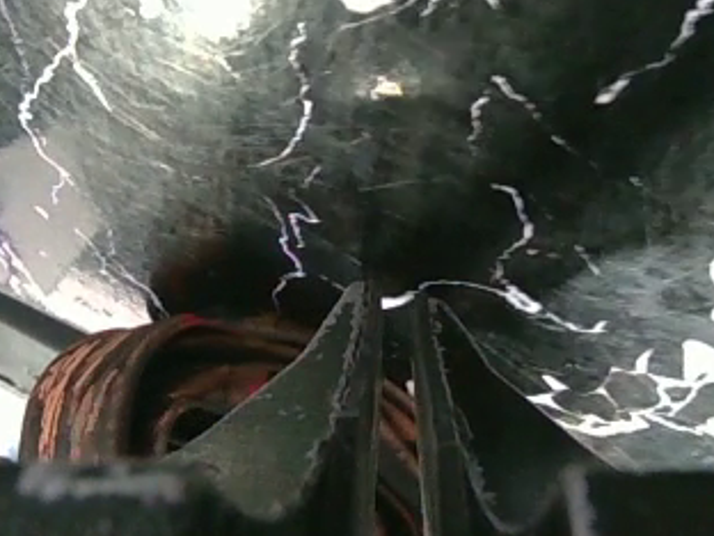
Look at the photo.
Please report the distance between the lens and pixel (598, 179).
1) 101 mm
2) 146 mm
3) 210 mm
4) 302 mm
1
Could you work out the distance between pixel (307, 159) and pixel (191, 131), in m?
0.022 m
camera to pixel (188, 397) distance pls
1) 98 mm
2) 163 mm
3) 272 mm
2
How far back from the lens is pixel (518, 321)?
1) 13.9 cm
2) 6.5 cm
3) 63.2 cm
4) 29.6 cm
1
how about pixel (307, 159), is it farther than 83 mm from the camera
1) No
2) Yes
2
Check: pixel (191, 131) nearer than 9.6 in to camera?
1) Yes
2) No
1
